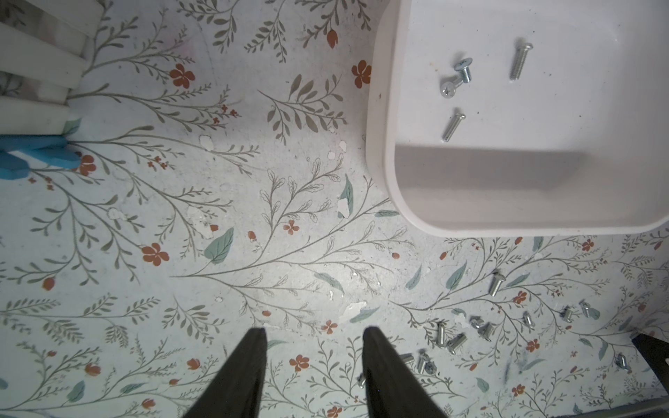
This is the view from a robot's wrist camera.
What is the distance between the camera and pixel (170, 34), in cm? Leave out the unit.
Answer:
15.4
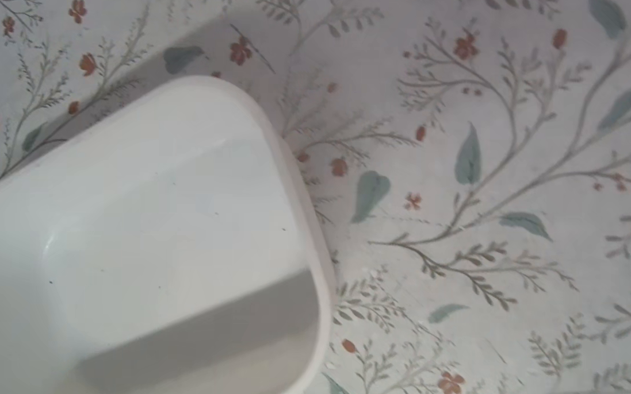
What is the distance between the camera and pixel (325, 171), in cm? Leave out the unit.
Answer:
24.7
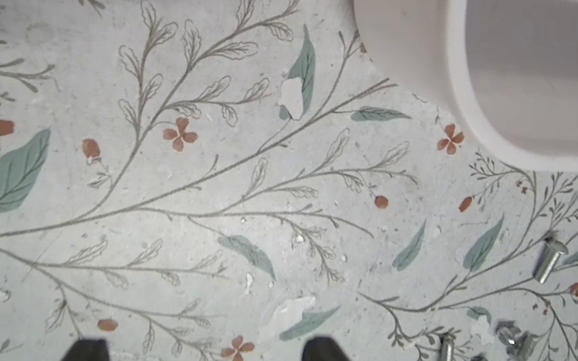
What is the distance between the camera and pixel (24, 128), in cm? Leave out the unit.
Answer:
14.7
